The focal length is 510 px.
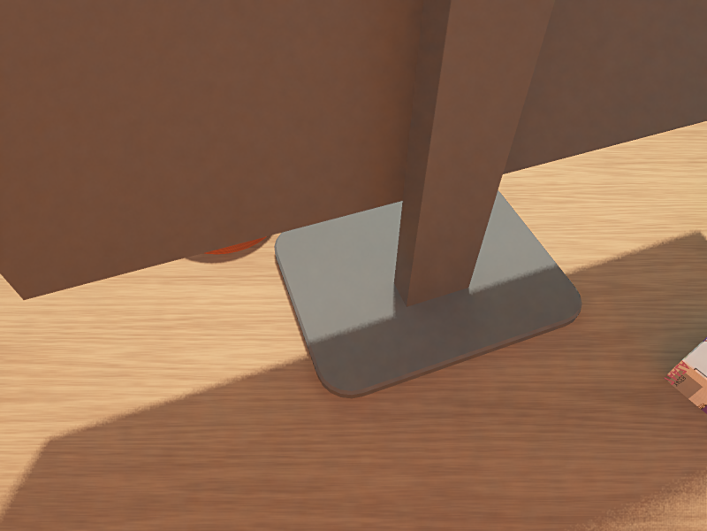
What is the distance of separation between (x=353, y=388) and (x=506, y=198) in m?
0.25

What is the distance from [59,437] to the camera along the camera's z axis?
0.34 metres

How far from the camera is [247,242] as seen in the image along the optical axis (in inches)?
17.53

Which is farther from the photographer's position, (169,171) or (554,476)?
(554,476)

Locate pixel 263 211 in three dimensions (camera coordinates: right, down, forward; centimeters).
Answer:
(-5.4, -3.3, 30.7)

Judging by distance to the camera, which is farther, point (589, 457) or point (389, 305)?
point (389, 305)

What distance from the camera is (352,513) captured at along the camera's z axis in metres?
0.32

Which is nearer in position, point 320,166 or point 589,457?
point 320,166

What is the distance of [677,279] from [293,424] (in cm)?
33.8

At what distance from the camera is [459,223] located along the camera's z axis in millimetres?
341

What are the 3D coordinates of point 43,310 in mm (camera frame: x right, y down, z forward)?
(-248, 36, 409)

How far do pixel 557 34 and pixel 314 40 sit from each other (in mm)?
143

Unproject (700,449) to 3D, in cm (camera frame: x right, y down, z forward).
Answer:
(23.1, 12.2, 34.0)

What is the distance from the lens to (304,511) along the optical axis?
0.32 meters

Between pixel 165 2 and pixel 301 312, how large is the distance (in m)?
0.24

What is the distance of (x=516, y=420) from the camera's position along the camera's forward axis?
13.86 inches

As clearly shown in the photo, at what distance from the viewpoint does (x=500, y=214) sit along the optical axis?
18.20 inches

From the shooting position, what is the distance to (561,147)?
0.36m

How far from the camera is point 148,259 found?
303 millimetres

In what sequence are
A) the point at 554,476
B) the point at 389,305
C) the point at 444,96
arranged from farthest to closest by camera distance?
1. the point at 389,305
2. the point at 554,476
3. the point at 444,96

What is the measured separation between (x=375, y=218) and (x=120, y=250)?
230 millimetres

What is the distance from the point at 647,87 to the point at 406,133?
17.9 cm

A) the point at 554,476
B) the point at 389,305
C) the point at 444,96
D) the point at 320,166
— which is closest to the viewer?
the point at 444,96
